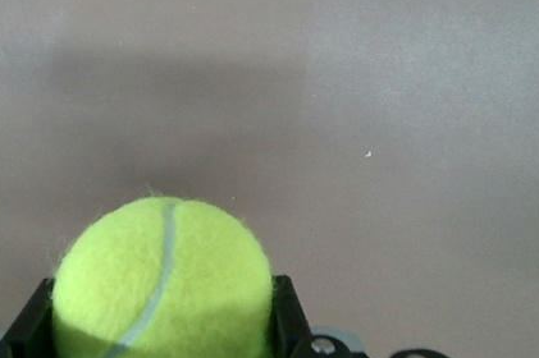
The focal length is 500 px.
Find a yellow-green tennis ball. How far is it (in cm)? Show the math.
Location: (163, 288)
Edges: (54, 309), (269, 309)
Apparent size = 269 - 54 = 215 px
Real size: about 5.9 cm
Depth = focal length * real size / apparent size = 500 * 5.9 / 215 = 13.7 cm
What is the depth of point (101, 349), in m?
0.125
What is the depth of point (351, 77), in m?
0.364
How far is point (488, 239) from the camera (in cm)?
35.2
